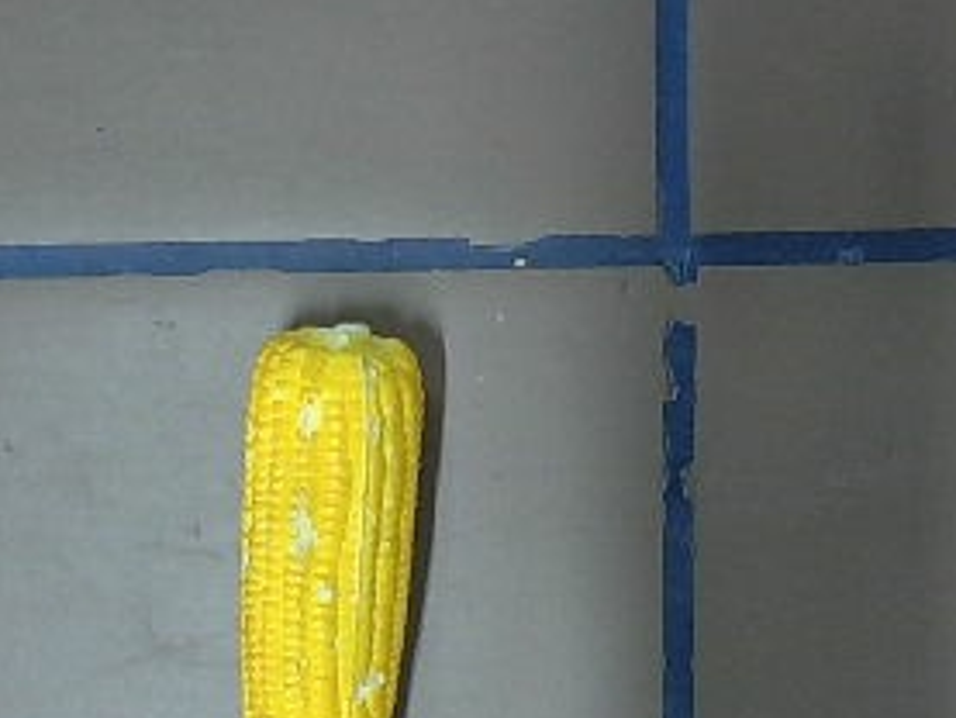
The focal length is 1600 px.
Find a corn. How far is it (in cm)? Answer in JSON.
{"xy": [333, 419], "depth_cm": 45.3}
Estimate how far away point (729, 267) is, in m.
0.487
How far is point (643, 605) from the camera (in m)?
0.506
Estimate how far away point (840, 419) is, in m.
0.494
